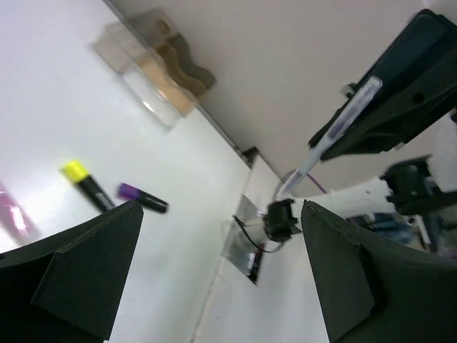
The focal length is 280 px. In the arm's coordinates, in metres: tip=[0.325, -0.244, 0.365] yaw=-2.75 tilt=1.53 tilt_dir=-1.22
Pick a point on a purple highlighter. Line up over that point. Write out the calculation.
Purple highlighter: pixel (127, 192)
Going straight down, the gripper lands at: (33, 307)
Error right in the image: about 0.075 m
Error up in the image: about 0.198 m
Image right, in the arm's axes = (cos(yaw), sin(yaw)) = (cos(-2.75), sin(-2.75)) = (-0.924, -0.382)
Image up, in the arm's axes = (-sin(yaw), cos(yaw)) = (0.382, -0.924)
Move = error right * image right + error up * image up = 0.075 * (-0.924, -0.382) + 0.198 * (0.382, -0.924) = (0.006, -0.212) m
Target = tip + move = (0.325, -0.244) + (0.006, -0.212) = (0.331, -0.456) m
Length of the move = sqrt(0.006^2 + (-0.212)^2) = 0.212 m
Lined up to begin with (within 0.02 m)? 0.212 >= 0.02, so no
